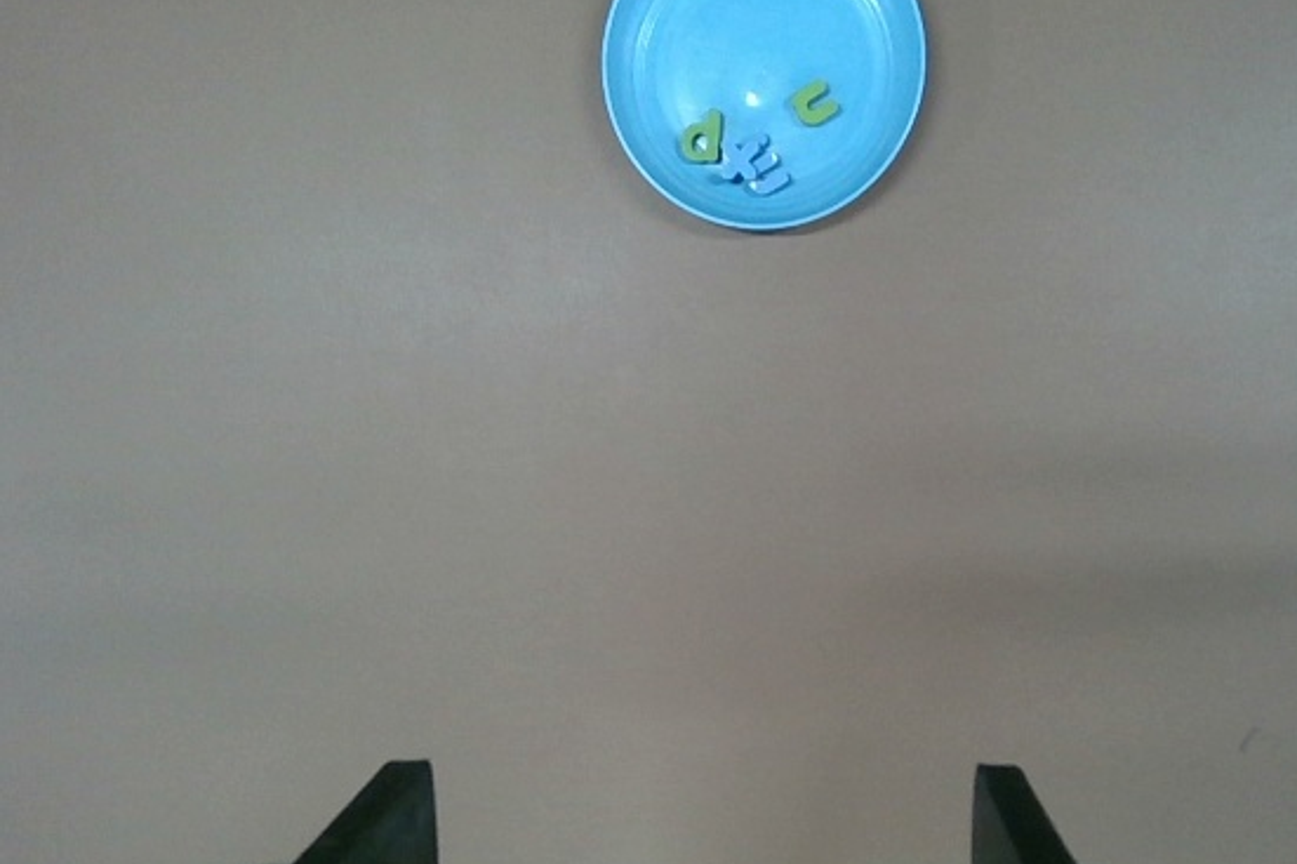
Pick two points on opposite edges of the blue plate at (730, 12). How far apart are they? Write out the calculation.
Real size ≈ 20.1 cm
Edges: (601, 64), (928, 64)
Apparent size = 928 - 601 = 327 px
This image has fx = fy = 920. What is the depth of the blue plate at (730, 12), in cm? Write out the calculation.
Depth = focal length · real size / apparent size = 920 · 20.1 / 327 = 56.6 cm
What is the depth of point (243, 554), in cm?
64.2
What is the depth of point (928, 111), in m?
0.582
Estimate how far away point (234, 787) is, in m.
0.666
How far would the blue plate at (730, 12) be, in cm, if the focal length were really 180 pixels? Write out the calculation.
Depth = focal length · real size / apparent size = 180 · 20.1 / 327 = 11.1 cm
